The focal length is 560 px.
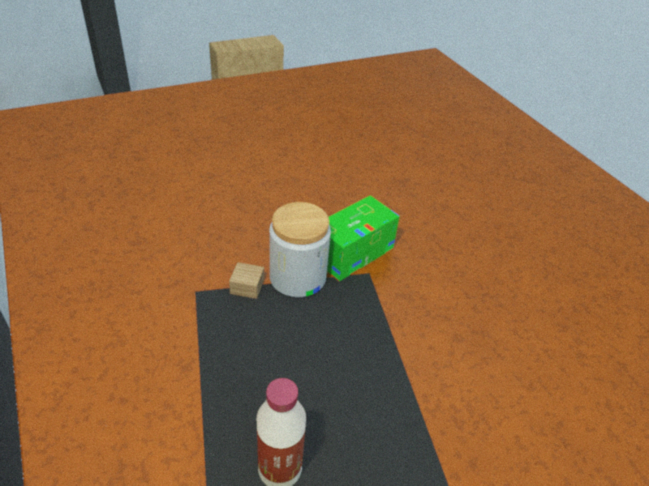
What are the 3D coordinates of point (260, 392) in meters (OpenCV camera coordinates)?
(-0.083, 0.192, 0.714)

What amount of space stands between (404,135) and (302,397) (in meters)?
0.681

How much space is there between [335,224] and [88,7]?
1785 millimetres

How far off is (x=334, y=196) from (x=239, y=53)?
1.608 m

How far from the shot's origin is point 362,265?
889mm

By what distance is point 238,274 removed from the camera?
0.827m

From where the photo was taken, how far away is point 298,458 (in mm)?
595

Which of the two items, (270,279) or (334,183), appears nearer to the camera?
(270,279)

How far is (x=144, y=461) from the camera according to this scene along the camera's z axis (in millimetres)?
638

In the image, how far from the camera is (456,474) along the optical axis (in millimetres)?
652

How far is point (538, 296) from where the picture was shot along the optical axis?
0.873 metres

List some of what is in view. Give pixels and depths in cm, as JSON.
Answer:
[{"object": "box", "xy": [359, 236], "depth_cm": 84.0}, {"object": "jar", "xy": [298, 249], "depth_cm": 76.6}, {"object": "bottle", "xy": [281, 434], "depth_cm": 54.8}, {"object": "block", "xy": [247, 280], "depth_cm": 81.8}]

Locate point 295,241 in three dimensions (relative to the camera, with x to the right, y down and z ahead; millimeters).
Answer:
(-39, -2, 761)

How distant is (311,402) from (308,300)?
0.173 m

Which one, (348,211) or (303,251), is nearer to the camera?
(303,251)

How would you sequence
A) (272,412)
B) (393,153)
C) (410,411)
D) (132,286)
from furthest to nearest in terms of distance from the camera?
1. (393,153)
2. (132,286)
3. (410,411)
4. (272,412)

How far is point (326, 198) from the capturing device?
102.0cm

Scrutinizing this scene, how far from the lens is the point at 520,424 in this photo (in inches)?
27.76
